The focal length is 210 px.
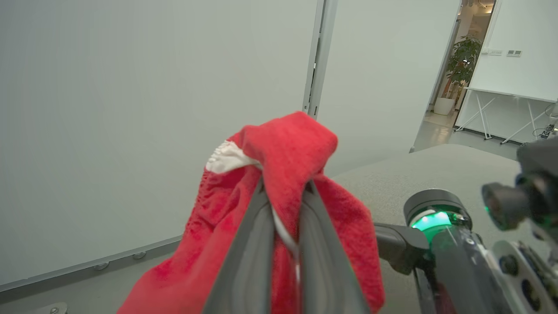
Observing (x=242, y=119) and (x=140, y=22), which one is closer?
(x=140, y=22)

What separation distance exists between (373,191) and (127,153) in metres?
0.626

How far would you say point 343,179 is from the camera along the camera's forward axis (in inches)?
24.10

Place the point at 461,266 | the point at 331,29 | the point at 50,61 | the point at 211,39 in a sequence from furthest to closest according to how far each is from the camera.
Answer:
1. the point at 331,29
2. the point at 211,39
3. the point at 50,61
4. the point at 461,266

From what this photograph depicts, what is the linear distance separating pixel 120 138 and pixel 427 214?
23.68 inches

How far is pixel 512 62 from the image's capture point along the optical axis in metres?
2.899

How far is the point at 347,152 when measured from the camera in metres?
1.044

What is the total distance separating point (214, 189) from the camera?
0.120 metres

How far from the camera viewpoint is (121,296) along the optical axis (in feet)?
1.786

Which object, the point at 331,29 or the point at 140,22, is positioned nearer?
the point at 140,22

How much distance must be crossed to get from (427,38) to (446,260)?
131.8cm

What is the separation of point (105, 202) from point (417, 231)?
66.7cm

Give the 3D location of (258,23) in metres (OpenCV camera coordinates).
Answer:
(-0.061, -0.348, 0.583)

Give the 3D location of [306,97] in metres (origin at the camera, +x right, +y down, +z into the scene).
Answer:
(0.098, -0.190, 0.786)

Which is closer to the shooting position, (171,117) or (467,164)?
(171,117)

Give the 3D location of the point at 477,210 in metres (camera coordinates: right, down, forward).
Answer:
(0.456, 0.142, 0.475)

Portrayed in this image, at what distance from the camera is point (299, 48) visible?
690 millimetres

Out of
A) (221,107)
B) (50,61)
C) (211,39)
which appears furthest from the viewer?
(221,107)

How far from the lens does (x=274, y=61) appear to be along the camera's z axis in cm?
65.5

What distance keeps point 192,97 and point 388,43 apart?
847mm

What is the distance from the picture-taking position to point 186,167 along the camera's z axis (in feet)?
2.022

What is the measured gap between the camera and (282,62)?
67.3 centimetres

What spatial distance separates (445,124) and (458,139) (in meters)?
0.893
